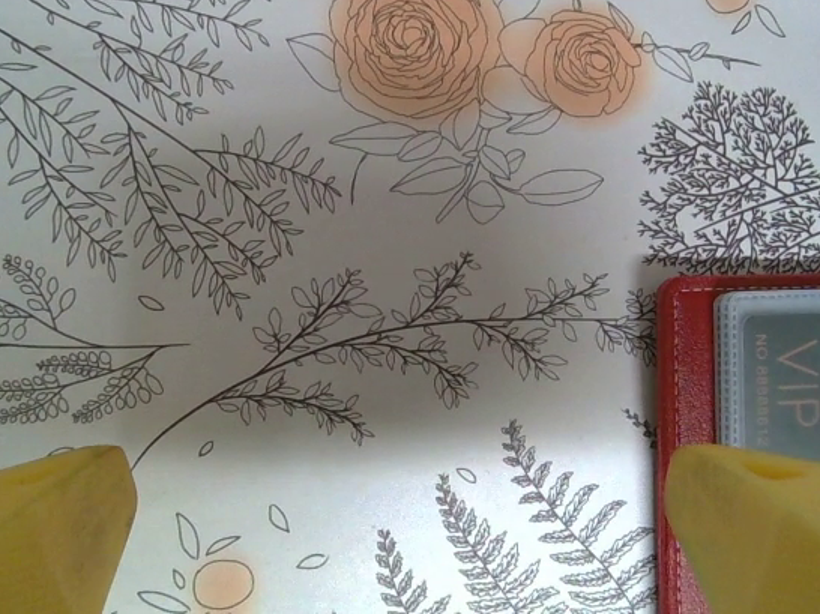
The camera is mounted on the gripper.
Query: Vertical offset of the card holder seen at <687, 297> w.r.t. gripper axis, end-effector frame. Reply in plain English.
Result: In the gripper frame, the vertical correction needed to align with the card holder seen at <687, 297> is 0.005 m up.
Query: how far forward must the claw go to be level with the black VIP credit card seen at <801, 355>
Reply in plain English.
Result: Only counting the approach direction, the black VIP credit card seen at <801, 355> is forward of the fingertip plane by 0.039 m.
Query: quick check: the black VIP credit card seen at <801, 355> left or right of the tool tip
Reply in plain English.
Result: Relative to the end effector, the black VIP credit card seen at <801, 355> falls on the right.
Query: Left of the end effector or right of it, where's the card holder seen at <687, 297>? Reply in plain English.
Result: The lateral correction needed for the card holder seen at <687, 297> is to the right.
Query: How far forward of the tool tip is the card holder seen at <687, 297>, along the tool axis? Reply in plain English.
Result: Along where the gripper points, the separation between its tips and the card holder seen at <687, 297> is 0.046 m.
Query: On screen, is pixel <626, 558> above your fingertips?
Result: No.
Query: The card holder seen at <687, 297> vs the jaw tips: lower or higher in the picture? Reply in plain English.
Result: In the picture, the card holder seen at <687, 297> appears higher than the jaw tips.
